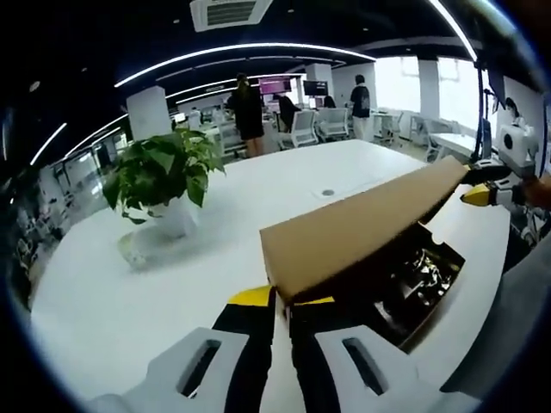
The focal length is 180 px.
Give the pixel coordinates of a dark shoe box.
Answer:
(430, 301)

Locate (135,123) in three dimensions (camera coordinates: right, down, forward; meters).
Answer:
(-4.081, -2.278, 3.443)

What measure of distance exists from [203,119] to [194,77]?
1.55 m

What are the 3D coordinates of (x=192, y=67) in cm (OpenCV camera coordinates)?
(-246.8, -378.7, 347.2)

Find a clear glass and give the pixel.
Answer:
[133, 249]

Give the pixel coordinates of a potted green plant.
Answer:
(164, 172)

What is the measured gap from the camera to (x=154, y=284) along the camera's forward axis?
12.83 inches

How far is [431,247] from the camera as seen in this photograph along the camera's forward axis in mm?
244

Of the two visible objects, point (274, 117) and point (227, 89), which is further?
point (227, 89)

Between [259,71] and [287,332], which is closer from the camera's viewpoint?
[287,332]

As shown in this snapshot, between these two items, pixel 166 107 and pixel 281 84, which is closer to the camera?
pixel 281 84

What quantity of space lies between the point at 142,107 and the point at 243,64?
333.0cm

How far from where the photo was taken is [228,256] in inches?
15.70

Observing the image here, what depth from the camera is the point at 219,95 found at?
5.41 metres

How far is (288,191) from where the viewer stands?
63.3 centimetres

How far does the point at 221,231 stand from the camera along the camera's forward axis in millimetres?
482

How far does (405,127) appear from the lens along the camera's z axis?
3.90 meters

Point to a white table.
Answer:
(103,301)

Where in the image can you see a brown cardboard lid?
[362,228]

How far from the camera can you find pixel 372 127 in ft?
11.89

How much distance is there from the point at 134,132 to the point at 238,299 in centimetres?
575.7

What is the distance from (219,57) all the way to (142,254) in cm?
527.5
